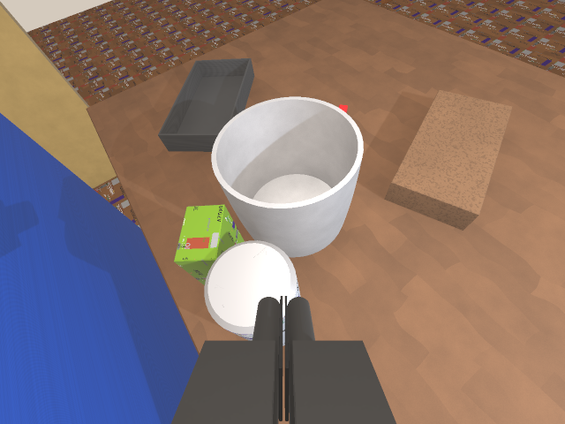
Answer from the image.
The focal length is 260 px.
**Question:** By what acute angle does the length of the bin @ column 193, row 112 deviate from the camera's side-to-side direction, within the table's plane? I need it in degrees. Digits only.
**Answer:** 83

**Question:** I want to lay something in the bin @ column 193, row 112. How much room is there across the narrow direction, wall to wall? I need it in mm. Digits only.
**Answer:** 106

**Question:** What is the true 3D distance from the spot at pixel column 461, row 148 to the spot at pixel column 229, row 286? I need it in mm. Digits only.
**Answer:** 325

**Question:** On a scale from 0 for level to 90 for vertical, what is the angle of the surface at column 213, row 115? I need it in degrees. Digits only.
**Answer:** 0

